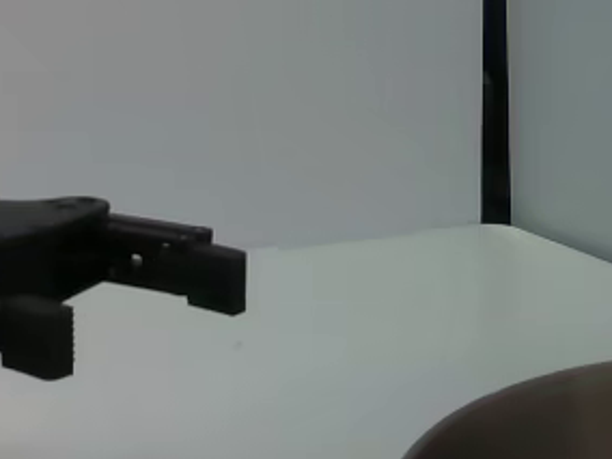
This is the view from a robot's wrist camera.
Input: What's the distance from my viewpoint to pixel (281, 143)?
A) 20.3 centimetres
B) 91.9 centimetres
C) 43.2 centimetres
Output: B) 91.9 centimetres
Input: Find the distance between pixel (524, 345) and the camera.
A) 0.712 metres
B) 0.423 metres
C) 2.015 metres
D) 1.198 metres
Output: A) 0.712 metres
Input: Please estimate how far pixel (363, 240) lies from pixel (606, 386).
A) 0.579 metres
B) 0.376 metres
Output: A) 0.579 metres
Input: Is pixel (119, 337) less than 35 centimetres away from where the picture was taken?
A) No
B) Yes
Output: A) No
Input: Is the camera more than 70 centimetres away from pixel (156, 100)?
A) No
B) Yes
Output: B) Yes
